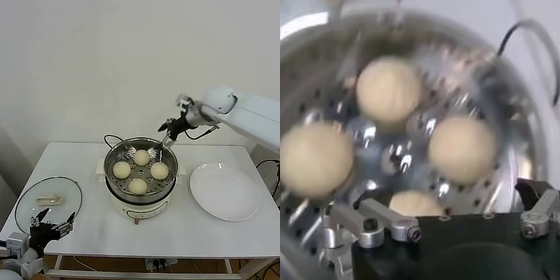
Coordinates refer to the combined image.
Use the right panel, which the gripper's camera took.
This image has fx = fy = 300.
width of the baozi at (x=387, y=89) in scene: 71 millimeters
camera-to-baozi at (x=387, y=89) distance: 331 millimeters
